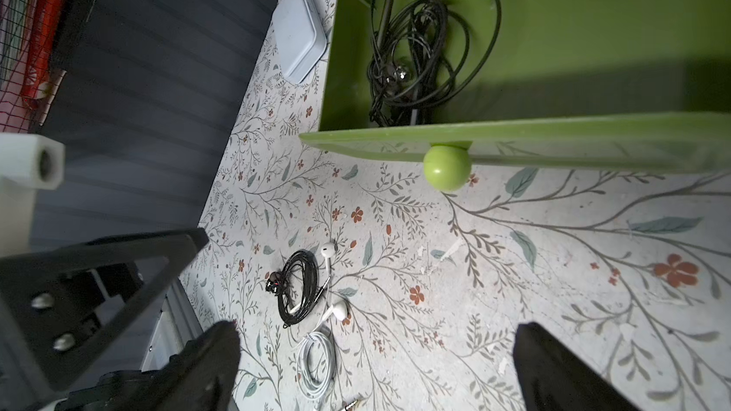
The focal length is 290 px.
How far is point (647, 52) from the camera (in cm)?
11.8
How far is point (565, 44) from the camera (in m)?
0.14
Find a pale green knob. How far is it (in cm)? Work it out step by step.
Pixel: (448, 165)
Opposite edges: (424, 168), (471, 168)
Size in the image = 471 - 424 = 47 px
Physical size ~ 2.2 cm
Depth = focal length * physical size / size in the image = 290 * 2.2 / 47 = 13.6 cm
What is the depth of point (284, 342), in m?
0.35
